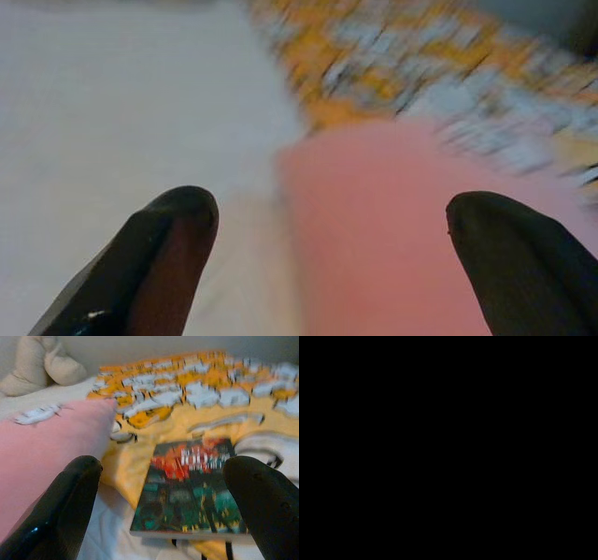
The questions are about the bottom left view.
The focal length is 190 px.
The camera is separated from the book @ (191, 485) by 10 in.
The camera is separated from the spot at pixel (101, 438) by 11 in.
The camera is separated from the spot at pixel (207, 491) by 10 in.
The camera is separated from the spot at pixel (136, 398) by 26 in.
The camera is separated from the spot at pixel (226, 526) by 8 in.
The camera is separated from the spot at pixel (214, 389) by 25 in.
